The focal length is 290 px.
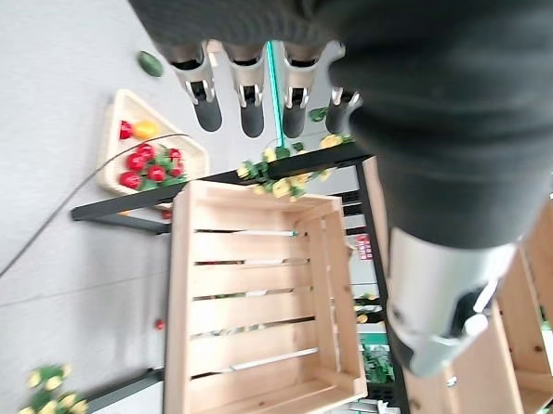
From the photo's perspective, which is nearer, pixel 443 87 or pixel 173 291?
pixel 443 87

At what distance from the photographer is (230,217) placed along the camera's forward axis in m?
0.64

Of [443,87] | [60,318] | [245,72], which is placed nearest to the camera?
[443,87]

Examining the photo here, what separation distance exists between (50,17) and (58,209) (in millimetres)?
579

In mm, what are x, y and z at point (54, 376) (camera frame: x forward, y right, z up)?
(664, -513, -393)

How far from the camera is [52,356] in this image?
68.2 cm

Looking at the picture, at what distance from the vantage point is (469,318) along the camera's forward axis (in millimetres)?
75

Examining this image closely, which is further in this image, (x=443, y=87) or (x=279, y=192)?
(x=279, y=192)

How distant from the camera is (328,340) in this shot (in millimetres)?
627

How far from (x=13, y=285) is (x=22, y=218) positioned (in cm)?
15.8

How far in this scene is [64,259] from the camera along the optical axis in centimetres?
76.3

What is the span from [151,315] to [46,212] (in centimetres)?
42.9

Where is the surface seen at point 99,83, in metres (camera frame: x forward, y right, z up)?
(0.986, -0.574, 0.402)

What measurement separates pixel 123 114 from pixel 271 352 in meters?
0.90

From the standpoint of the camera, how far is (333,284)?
2.132 feet

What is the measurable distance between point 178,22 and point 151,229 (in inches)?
38.77

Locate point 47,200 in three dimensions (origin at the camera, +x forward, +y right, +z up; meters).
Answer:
(0.764, -0.586, 0.014)

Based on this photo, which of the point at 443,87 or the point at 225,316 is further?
the point at 225,316

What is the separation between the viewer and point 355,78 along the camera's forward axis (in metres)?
0.06

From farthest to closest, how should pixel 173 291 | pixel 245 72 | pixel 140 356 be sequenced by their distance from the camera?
1. pixel 140 356
2. pixel 173 291
3. pixel 245 72

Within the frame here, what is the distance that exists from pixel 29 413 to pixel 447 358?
34.26 inches

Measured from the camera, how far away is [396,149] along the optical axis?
0.206 feet

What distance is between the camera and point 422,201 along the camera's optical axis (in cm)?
6.6
